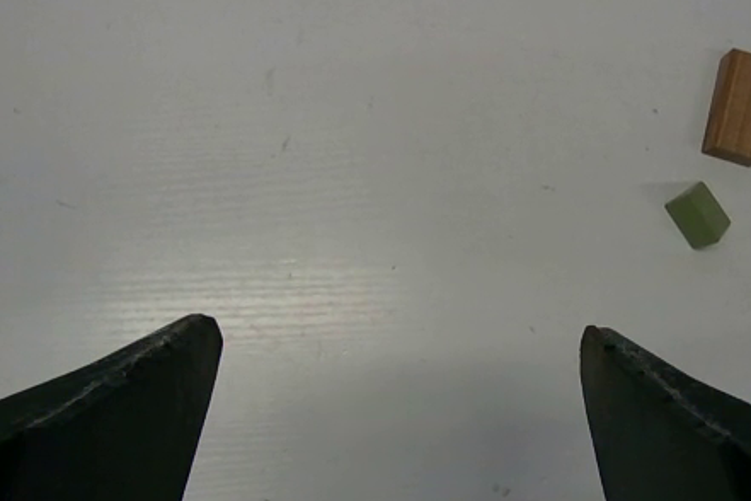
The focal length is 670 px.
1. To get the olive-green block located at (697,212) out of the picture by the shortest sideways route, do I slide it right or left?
right
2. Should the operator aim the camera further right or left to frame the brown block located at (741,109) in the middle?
right
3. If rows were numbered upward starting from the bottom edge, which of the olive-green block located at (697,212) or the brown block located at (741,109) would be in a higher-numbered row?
the brown block
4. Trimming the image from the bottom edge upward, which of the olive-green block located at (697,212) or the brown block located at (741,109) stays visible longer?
the brown block
